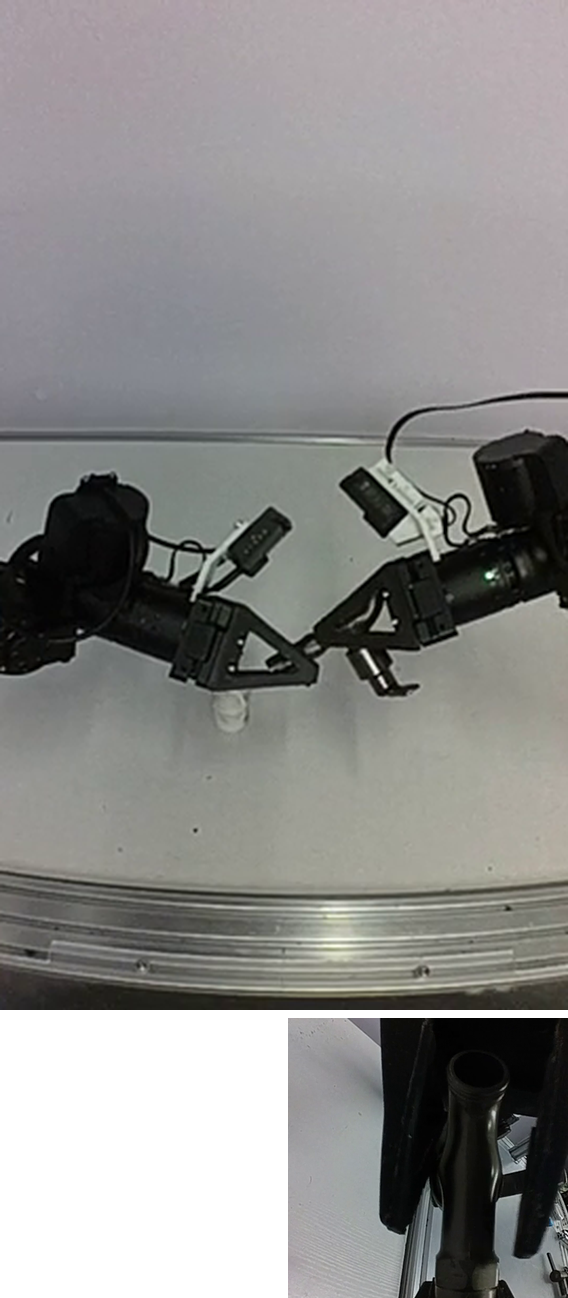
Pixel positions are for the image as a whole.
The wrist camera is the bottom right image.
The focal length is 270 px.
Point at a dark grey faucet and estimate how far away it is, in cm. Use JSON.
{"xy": [467, 1174], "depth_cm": 8.0}
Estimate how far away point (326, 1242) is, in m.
0.252
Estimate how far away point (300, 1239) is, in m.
0.229
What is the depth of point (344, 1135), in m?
0.350
